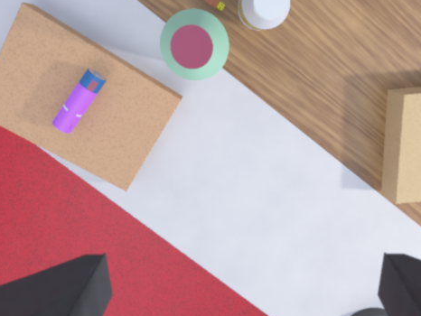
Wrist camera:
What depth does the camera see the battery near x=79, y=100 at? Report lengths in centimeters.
About 38.9 centimeters from the camera.

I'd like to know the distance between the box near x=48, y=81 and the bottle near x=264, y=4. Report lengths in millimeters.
About 240 millimeters, straight-line.

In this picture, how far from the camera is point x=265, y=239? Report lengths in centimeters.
Depth: 49.3 centimeters.

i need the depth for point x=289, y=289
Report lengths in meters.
Approximately 0.518 meters.

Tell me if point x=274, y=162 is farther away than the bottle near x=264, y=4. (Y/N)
Y

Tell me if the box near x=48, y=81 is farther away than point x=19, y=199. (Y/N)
N

